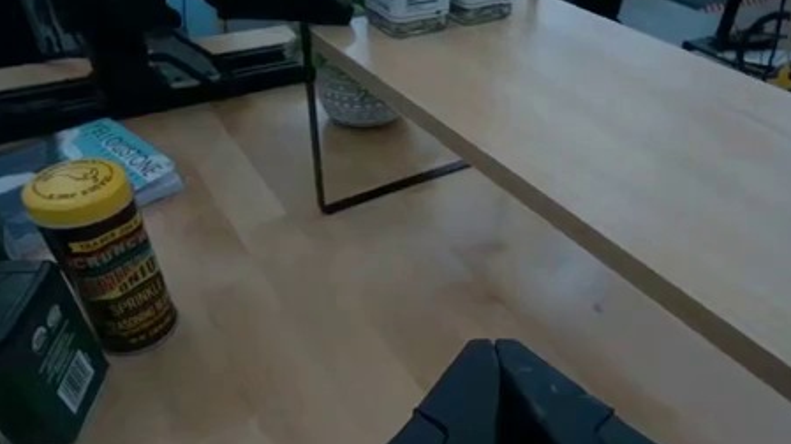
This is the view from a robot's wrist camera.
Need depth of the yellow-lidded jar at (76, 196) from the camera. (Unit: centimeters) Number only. 27.9
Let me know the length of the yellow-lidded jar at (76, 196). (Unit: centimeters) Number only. 11.3
